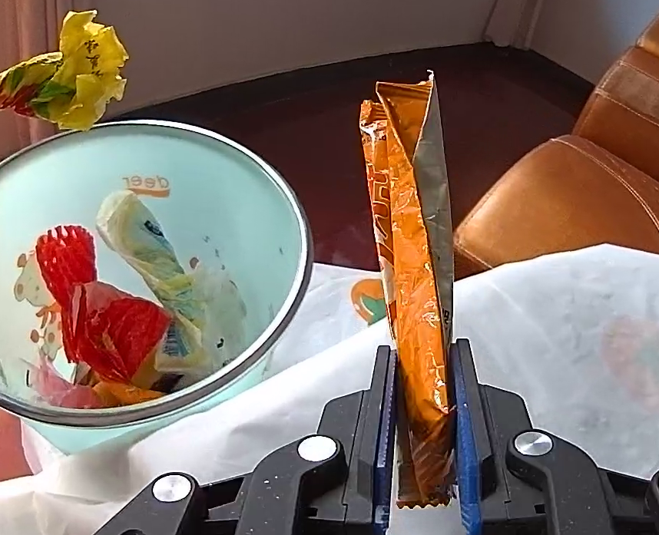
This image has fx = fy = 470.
Does the brown leather sofa lie farther from the camera than the spot at 543,93? (yes/no)
If it isn't there, say "unknown". -> No.
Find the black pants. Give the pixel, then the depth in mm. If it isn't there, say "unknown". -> unknown
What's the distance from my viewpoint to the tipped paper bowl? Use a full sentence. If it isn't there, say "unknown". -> unknown
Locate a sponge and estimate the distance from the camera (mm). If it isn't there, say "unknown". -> unknown
Give the pixel coordinates of an orange snack wrapper. If it isn't there, say "unknown". -> 412,258
Order the spot at 608,317 and the spot at 424,156 by distance to the camera: which is closest? Use a full sentence. -> Comparing the spot at 608,317 with the spot at 424,156, the nearer to the camera is the spot at 424,156.
